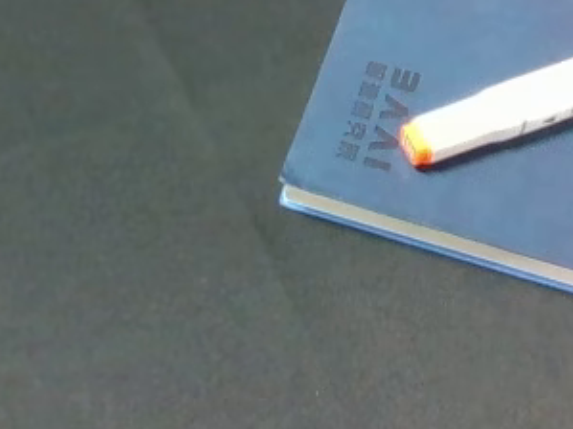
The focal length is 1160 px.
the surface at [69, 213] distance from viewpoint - 0.389 meters
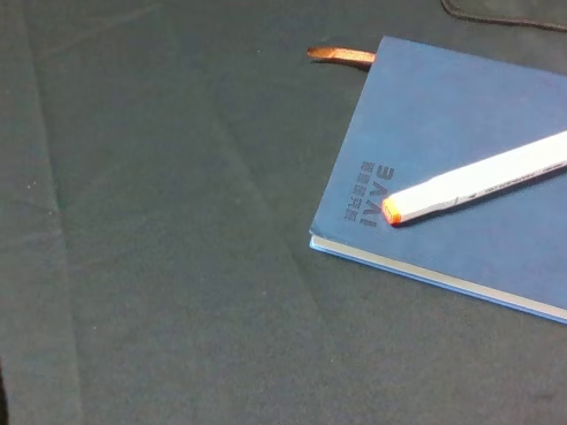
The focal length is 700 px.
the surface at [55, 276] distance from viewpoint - 0.385 meters
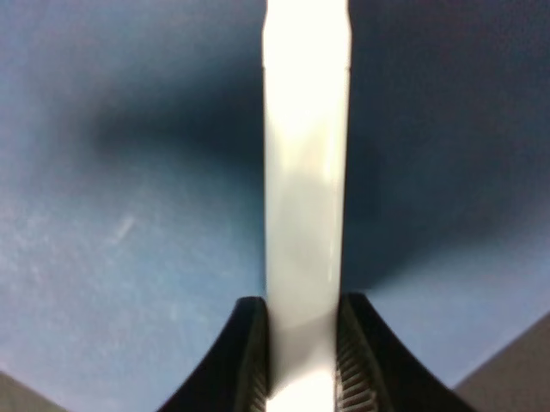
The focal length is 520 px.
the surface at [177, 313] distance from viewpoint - 0.139 meters
